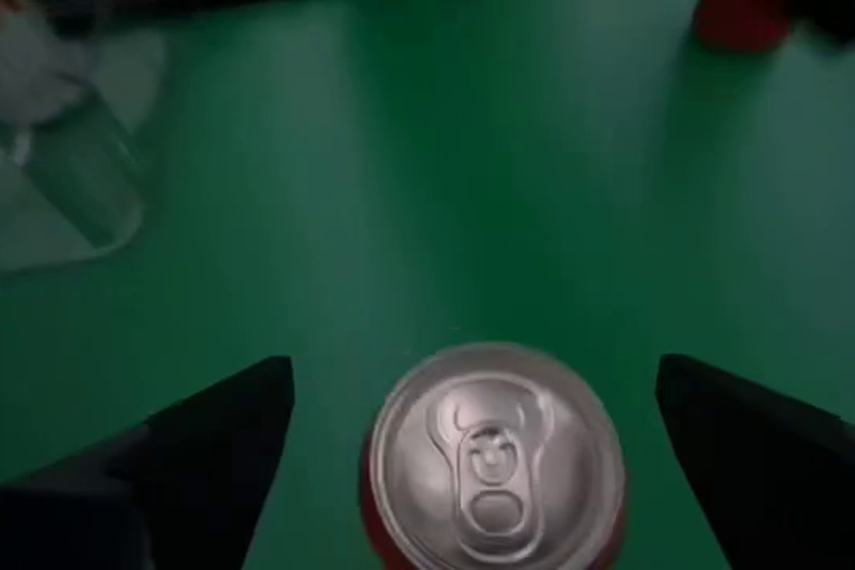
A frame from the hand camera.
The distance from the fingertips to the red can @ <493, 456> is 17 mm.
